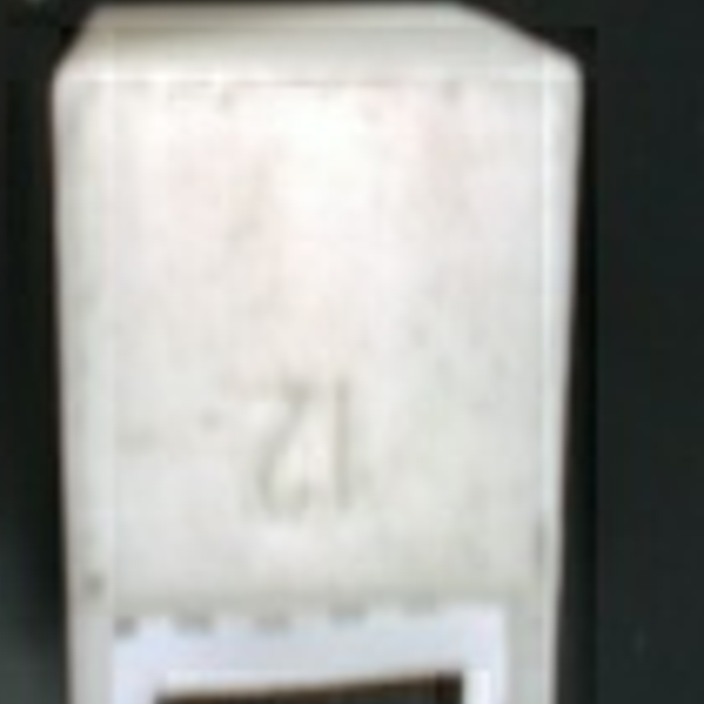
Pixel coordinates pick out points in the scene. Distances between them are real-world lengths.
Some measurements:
measured distance the spot at pixel (197, 499) to the spot at pixel (398, 553) ... 0.5 inches
the spot at pixel (398, 553) camera depth ... 2.5 inches
the spot at pixel (546, 291) depth from viewpoint ... 2.5 inches
closer: the spot at pixel (687, 170) or the spot at pixel (512, 298) ... the spot at pixel (512, 298)
farther target (the spot at pixel (197, 499), the spot at pixel (56, 673)) ... the spot at pixel (56, 673)
spatial distance the spot at pixel (687, 170) to the spot at pixel (512, 298) ... 1.8 inches
estimated depth of the spot at pixel (452, 231) ... 2.4 inches
